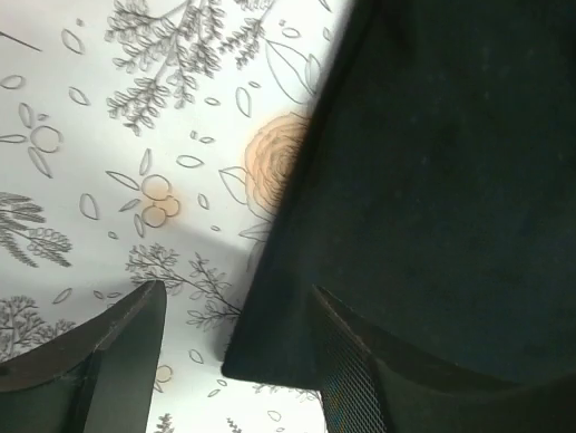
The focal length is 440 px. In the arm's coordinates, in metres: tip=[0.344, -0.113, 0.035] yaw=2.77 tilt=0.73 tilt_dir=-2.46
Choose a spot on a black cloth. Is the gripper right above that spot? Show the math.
Black cloth: at (441, 205)
Where the gripper would land: (214, 277)
Gap right in the picture ≈ 0.101 m
Gap up in the picture ≈ 0.022 m
Picture right, in the arm's axes = (cos(yaw), sin(yaw)) = (cos(2.77), sin(2.77)) = (-0.932, 0.363)
Picture up, in the arm's axes = (-sin(yaw), cos(yaw)) = (-0.363, -0.932)
Move = gap right × picture right + gap up × picture up = 0.101 × (-0.932, 0.363) + 0.022 × (-0.363, -0.932) = (-0.102, 0.016) m
New position = tip + move = (0.344, -0.113) + (-0.102, 0.016) = (0.242, -0.097) m
Length of the move = √((-0.102)² + 0.016²) = 0.103 m
Lined up (within 0.02 m)? 0.103 ≥ 0.02, so no
